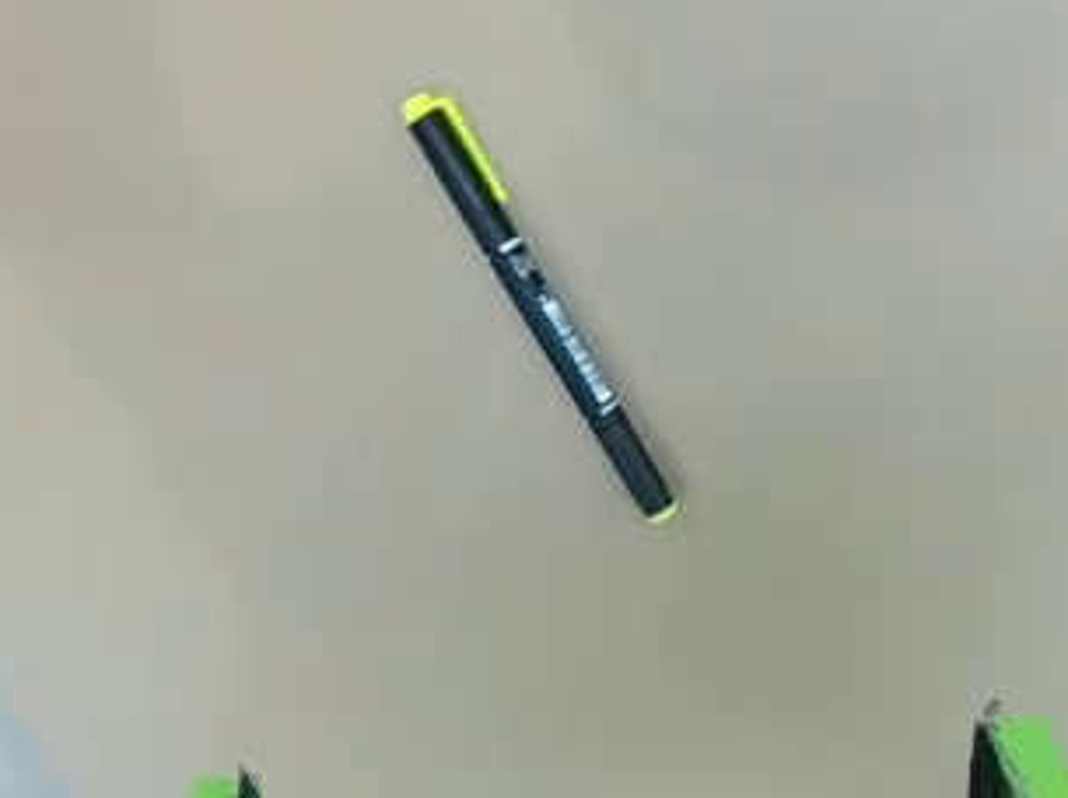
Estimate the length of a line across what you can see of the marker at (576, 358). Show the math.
Physical size ≈ 13.5 cm
Edges: (418, 95), (671, 515)
Size in the image = √((671 - 418)² + (515 - 95)²) = 490 px
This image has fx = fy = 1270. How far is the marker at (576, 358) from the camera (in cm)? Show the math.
Depth = focal length × physical size / size in the image = 1270 × 13.5 / 490 = 35.0 cm
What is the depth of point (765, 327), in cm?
33.8
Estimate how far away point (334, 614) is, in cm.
38.2
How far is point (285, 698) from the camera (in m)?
0.391
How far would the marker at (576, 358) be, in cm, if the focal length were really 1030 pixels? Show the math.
Depth = focal length × physical size / size in the image = 1030 × 13.5 / 490 = 28.4 cm
